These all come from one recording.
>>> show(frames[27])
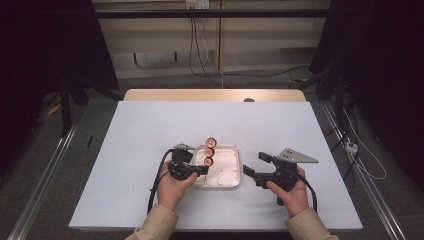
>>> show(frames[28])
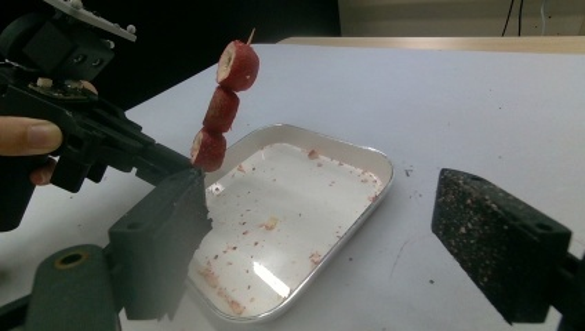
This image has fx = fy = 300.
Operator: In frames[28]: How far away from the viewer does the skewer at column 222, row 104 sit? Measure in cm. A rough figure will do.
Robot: 19 centimeters
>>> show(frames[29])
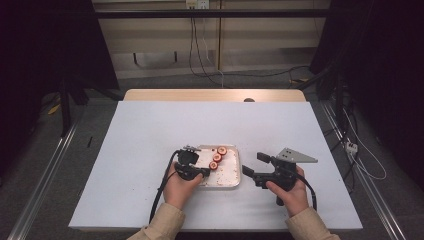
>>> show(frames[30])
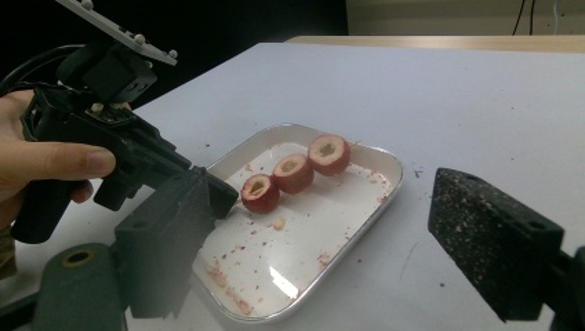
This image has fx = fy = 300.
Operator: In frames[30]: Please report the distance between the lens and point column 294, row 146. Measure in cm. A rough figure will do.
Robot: 28 centimeters
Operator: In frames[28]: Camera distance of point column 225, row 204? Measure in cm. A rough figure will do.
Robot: 24 centimeters
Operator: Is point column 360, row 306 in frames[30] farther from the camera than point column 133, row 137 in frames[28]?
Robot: no
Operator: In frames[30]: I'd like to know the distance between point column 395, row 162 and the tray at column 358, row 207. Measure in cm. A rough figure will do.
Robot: 4 centimeters
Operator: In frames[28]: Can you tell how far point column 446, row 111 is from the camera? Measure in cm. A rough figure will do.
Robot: 27 centimeters
